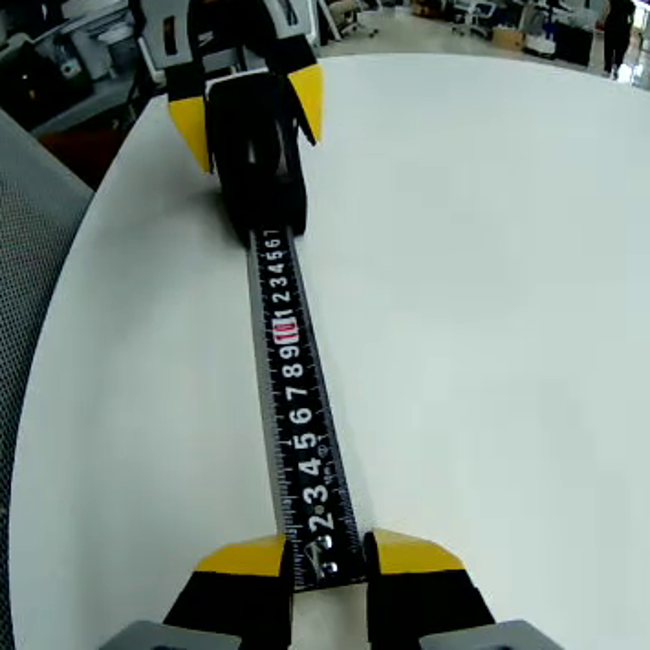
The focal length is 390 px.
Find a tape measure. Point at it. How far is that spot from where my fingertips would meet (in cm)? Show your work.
Where the fingertips would meet: at (329, 532), depth ≈ 12.5 cm
Tape measure: at (317, 520), depth ≈ 11.9 cm
Forward = object depth - fingertip depth = 11.9 - 12.5 = -0.6 cm
Right of the fingertips ≈ -0.4 cm
Down from the fingertips ≈ -0.8 cm
Distance = sqrt(forward^2 + right^2 + down^2) = sqrt((-0.6)^2 + (-0.4)^2 + (-0.8)^2) = 1.1 cm
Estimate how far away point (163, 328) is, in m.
0.19
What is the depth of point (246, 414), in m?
0.16
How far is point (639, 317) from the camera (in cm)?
16.5
